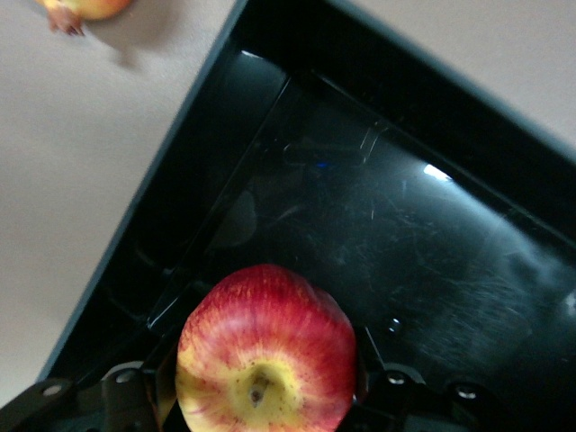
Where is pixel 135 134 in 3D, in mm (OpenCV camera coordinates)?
(-107, -59, 239)

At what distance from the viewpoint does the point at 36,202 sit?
0.847 feet

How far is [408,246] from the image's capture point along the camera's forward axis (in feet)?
0.756

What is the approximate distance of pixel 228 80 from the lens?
146 mm

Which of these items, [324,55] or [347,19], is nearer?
[347,19]

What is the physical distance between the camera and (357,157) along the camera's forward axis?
224 mm

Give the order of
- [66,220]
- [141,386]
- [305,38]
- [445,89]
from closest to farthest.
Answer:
[141,386] → [445,89] → [305,38] → [66,220]

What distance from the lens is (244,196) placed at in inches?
9.29

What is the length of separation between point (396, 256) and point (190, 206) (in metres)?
0.136

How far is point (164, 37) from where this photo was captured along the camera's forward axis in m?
0.224

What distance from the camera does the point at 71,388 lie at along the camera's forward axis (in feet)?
0.364

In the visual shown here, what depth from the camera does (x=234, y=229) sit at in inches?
9.48

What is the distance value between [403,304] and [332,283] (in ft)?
0.166

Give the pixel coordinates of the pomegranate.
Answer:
(85, 8)

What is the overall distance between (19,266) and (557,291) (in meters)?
0.389

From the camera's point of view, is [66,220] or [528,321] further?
[66,220]

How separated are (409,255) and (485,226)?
0.051 meters

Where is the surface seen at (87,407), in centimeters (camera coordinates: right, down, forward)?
(-6.1, 5.6, 10.3)
